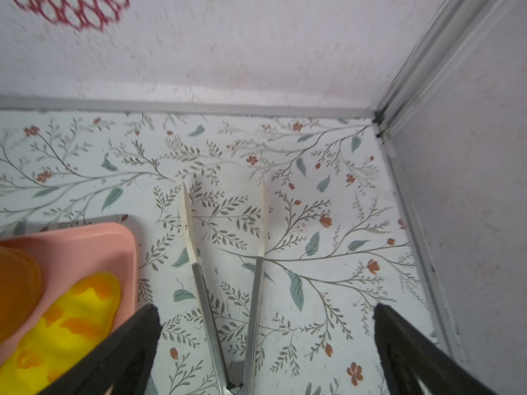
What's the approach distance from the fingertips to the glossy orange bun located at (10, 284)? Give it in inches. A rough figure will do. approximately 3 inches
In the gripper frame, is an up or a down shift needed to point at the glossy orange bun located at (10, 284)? down
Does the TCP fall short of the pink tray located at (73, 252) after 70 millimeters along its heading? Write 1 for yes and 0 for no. 1
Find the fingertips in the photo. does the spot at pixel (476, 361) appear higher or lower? lower
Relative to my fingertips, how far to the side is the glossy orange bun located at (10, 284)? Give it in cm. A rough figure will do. 23 centimeters left
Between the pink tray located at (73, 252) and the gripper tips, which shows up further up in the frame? the pink tray located at (73, 252)
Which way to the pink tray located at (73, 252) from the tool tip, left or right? left
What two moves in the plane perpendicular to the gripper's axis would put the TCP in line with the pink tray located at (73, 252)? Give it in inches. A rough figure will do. 8 inches left and 3 inches down
